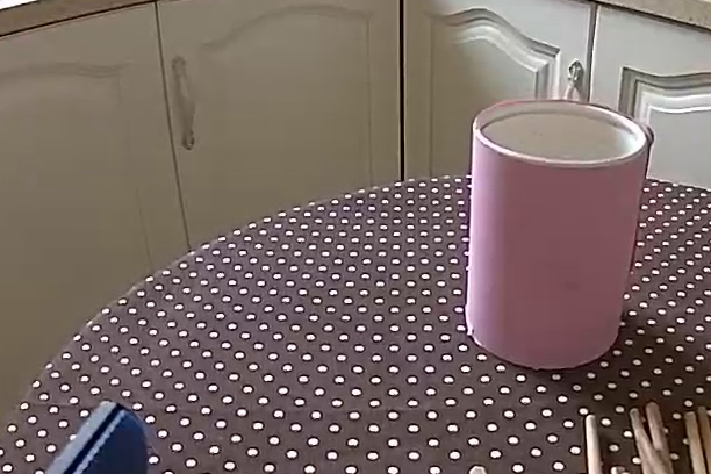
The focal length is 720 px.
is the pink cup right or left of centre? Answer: right
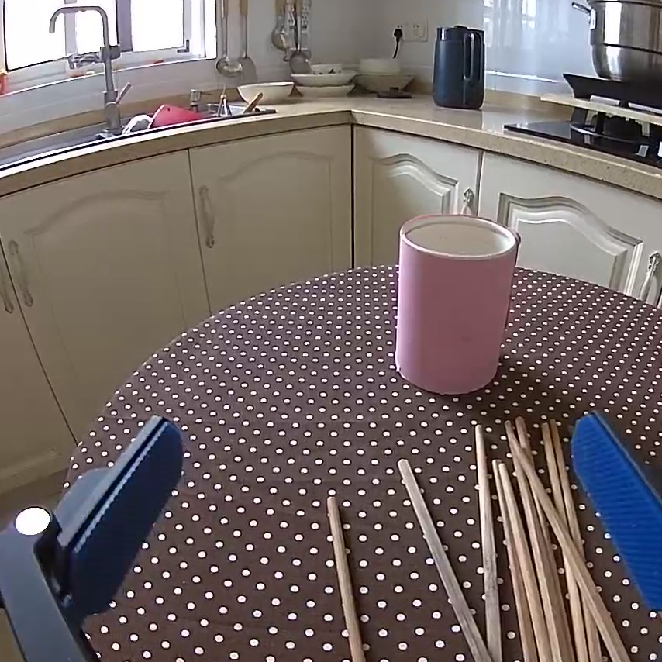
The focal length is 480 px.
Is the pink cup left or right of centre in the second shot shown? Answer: right
